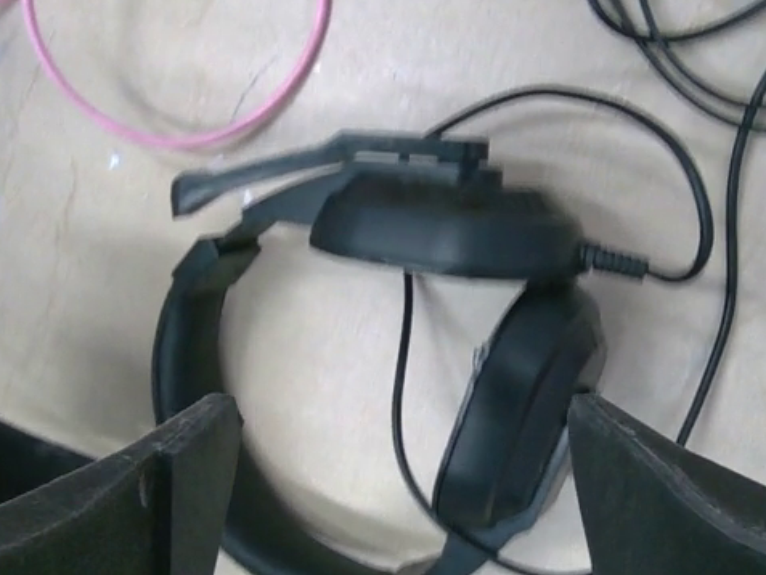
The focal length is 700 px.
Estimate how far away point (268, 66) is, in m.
0.28
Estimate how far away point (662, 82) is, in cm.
23.3
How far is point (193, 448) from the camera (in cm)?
11.8
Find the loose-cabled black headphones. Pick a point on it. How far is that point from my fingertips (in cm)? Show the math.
Where the fingertips would meet: at (402, 407), depth ≈ 15.0 cm
Loose-cabled black headphones: at (413, 207), depth ≈ 20.7 cm
Forward = object depth − fingertip depth = 20.7 − 15.0 = 5.7 cm
Right of the fingertips ≈ 0.3 cm
Down from the fingertips ≈ -5.3 cm
Distance = √(forward² + right² + down²) = √(5.7² + 0.3² + (-5.3)²) = 7.8 cm
